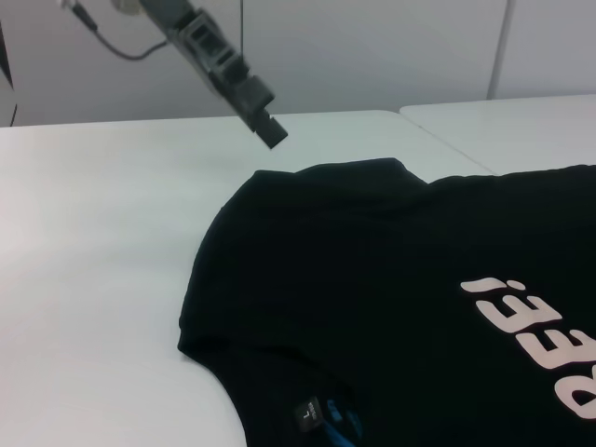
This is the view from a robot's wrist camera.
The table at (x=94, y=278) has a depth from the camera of 41.7 cm.
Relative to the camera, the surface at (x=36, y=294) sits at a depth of 39.6 cm.
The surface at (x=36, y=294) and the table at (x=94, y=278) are 3.9 cm apart.
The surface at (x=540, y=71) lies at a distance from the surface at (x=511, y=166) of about 36.5 cm.
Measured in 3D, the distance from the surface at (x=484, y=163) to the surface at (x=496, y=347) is 33.7 cm.
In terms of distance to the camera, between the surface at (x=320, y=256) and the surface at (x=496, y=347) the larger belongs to the surface at (x=320, y=256).
